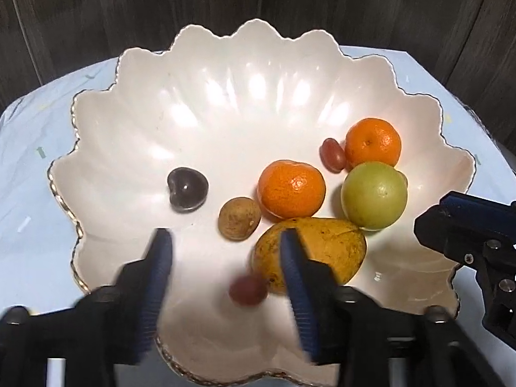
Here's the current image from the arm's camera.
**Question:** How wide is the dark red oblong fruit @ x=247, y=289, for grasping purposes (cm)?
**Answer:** 2.1

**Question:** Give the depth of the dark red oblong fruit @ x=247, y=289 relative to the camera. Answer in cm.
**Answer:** 15.7

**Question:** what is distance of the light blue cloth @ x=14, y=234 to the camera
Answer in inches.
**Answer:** 7.5

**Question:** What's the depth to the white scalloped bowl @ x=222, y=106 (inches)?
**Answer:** 10.7

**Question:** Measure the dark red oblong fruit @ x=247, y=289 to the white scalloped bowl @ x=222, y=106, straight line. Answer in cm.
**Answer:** 16.4

